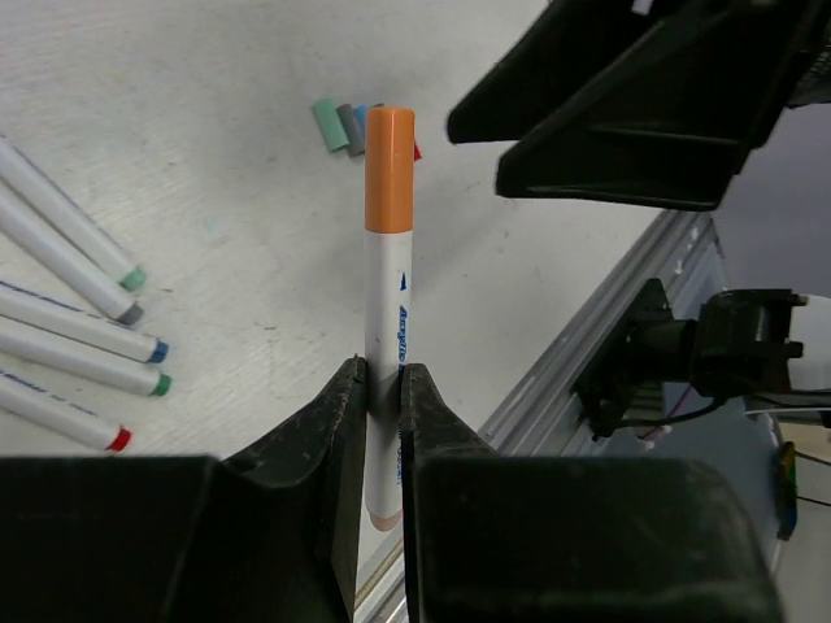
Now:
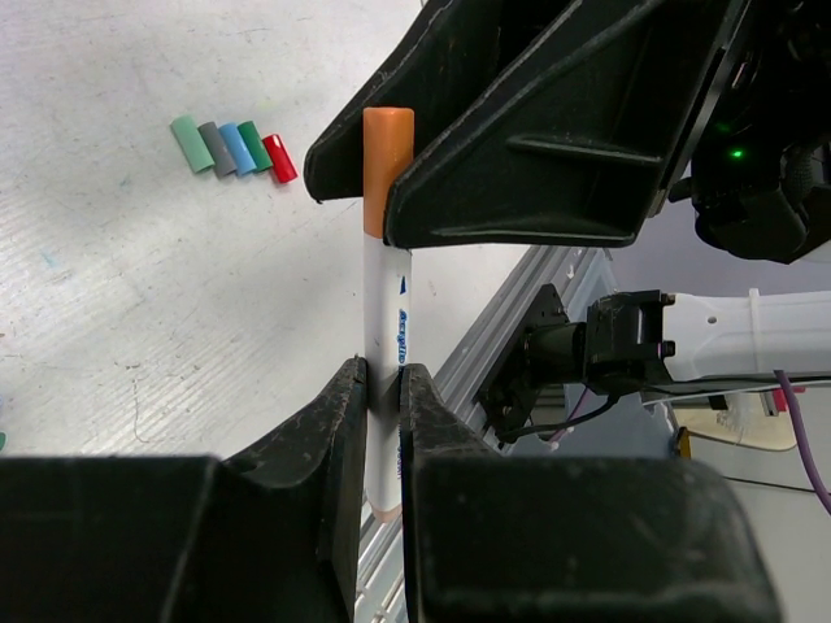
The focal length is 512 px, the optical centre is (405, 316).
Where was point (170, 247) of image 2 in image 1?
[306, 220]
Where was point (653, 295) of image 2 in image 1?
[782, 294]
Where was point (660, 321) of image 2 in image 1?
[787, 321]
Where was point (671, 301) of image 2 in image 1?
[803, 302]
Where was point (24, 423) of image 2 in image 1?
[184, 370]
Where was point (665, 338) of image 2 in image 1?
[791, 338]
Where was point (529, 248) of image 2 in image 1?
[637, 239]
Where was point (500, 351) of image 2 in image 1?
[601, 343]
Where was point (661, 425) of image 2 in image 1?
[764, 437]
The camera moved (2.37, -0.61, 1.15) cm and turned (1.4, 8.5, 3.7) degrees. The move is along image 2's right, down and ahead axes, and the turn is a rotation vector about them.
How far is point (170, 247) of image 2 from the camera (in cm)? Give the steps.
In image 1: (306, 220)
Lens distortion: small
Without the rotation = (306, 220) rotated by (-1.4, -8.5, -3.7) degrees = (219, 239)
Parallax in x = 219 - 170 = 49 px
Pixels from centre = 219 - 405 = -186 px
Depth = (focal length * move right - pixels from centre * move ahead) / parallax = (512 * 2.37 - (-186) * 1.15) / 49 = (1213.44 - (-213.9)) / 49 = 1427.34 / 49 = 29.1 cm
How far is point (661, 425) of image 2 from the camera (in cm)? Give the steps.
In image 1: (764, 437)
Lens distortion: small
Without the rotation = (764, 437) rotated by (-1.4, -8.5, -3.7) degrees = (669, 420)
Parallax in x = 669 - 661 = 8 px, too small to triangulate
Depth ≈ 84.8 cm
